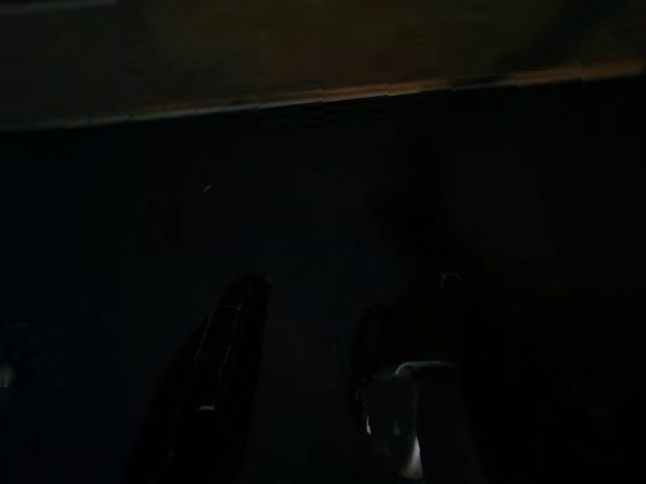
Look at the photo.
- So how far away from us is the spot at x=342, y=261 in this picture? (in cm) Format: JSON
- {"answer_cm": 62.3}
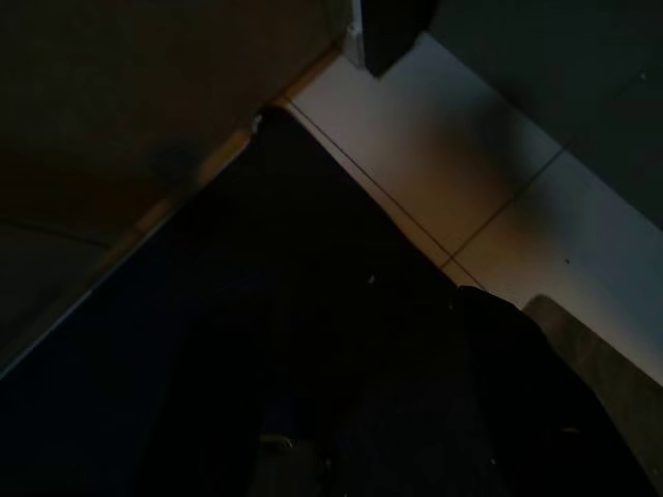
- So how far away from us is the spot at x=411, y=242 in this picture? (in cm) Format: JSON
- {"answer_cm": 76.3}
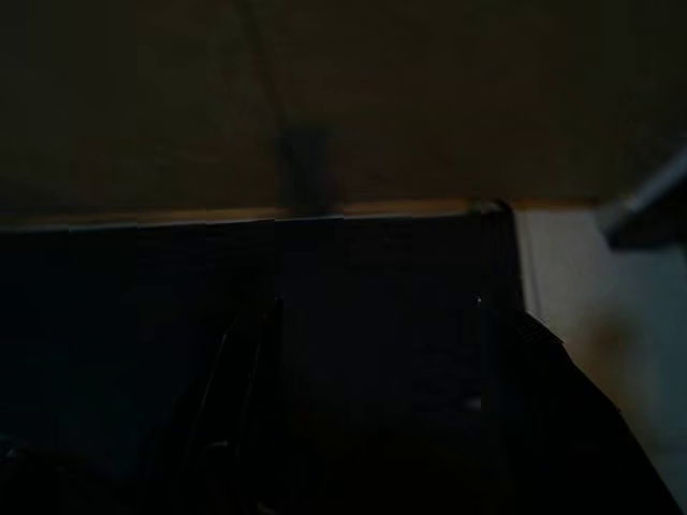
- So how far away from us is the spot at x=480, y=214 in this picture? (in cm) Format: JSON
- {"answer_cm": 84.2}
